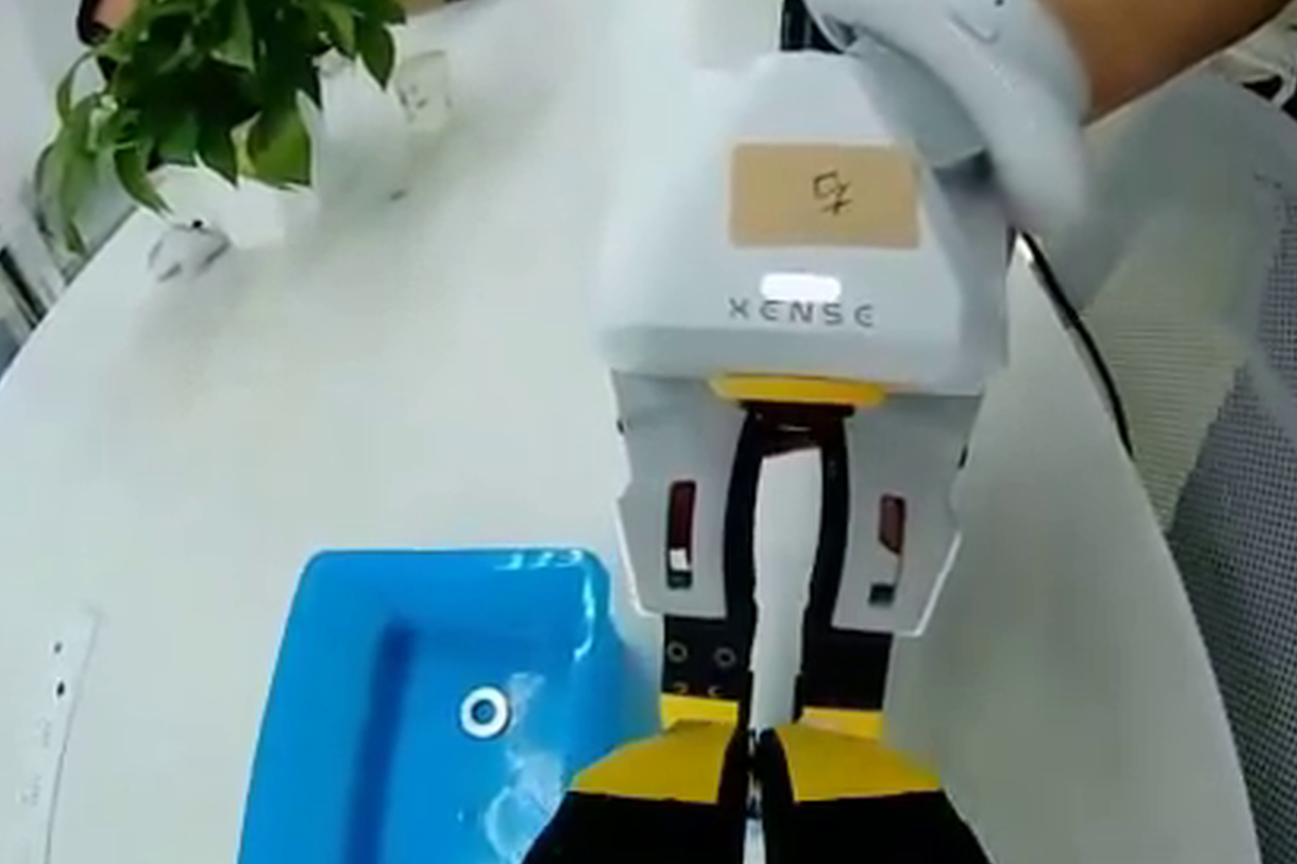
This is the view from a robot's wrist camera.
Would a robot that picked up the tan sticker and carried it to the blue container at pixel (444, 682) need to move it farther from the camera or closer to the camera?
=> farther
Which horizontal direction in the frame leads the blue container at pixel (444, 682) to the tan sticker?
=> right
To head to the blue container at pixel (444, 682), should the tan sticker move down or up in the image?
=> down
